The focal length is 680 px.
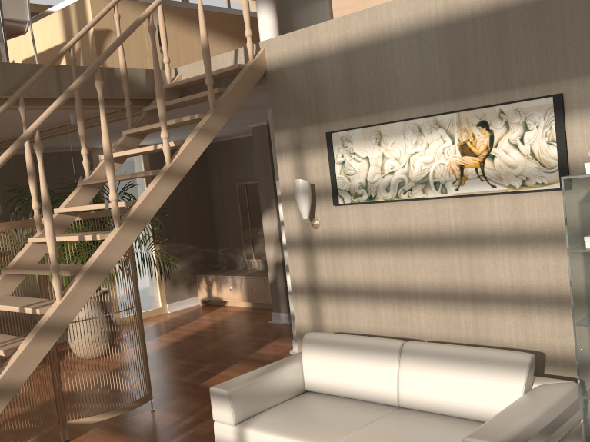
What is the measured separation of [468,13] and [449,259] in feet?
4.55

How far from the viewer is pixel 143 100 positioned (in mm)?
5375

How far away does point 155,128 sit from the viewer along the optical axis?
4798 millimetres

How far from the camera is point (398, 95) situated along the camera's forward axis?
13.6 feet

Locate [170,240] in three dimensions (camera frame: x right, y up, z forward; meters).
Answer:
(-1.80, -0.29, 9.77)

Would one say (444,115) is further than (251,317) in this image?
No

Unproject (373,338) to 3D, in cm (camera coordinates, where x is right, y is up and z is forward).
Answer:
(46, -69, 400)

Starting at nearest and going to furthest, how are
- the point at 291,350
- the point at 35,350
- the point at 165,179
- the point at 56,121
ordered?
1. the point at 35,350
2. the point at 165,179
3. the point at 56,121
4. the point at 291,350

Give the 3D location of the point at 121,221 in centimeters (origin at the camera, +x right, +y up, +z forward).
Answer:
(-100, 0, 392)

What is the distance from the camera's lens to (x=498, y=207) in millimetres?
3812

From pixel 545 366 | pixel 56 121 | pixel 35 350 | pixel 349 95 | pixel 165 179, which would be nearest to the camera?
pixel 35 350

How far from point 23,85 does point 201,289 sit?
5.80 metres

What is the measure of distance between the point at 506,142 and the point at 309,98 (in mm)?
1415

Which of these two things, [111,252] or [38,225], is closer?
[111,252]

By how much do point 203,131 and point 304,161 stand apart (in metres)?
0.75

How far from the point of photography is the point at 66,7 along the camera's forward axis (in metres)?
6.41

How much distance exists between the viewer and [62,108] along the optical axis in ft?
15.8

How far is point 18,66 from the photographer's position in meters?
4.56

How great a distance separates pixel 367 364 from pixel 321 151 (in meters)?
1.47

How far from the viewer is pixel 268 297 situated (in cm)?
902

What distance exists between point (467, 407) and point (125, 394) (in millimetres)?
3409

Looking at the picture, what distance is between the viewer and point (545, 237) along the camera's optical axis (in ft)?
12.0

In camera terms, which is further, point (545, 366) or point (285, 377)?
point (285, 377)
